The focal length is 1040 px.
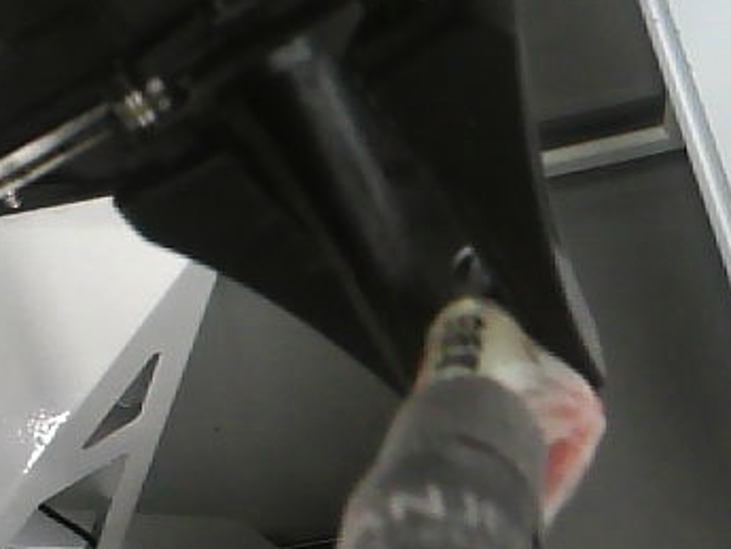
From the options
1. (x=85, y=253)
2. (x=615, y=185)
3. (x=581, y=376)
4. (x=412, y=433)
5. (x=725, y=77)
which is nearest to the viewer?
(x=412, y=433)

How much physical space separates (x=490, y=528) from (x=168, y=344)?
40.1 cm

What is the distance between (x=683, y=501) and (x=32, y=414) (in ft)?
2.545

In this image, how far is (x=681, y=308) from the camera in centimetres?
116.0

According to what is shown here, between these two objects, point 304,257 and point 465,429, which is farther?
point 304,257

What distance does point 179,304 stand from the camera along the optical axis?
0.470m

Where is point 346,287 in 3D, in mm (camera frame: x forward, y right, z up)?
(160, -3, -2)

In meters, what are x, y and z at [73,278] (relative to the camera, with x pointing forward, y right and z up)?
(0.479, -0.129, -0.002)

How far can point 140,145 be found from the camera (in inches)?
5.90

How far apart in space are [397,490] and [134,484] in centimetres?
47.8

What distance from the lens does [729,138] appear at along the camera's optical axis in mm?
510

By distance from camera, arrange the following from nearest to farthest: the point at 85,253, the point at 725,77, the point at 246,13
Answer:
the point at 246,13
the point at 85,253
the point at 725,77

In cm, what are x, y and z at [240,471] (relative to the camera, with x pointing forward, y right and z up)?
(126.1, -15.0, -23.7)

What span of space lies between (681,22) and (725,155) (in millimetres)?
87

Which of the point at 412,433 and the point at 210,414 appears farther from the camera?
the point at 210,414

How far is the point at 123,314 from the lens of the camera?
1.537ft

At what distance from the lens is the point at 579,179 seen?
4.129 ft

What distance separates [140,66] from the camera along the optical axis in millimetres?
142

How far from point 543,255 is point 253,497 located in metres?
1.125

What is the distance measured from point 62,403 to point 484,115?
1.234ft

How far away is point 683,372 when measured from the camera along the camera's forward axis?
1129mm

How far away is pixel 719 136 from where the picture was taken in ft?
1.703

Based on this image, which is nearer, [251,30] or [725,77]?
[251,30]
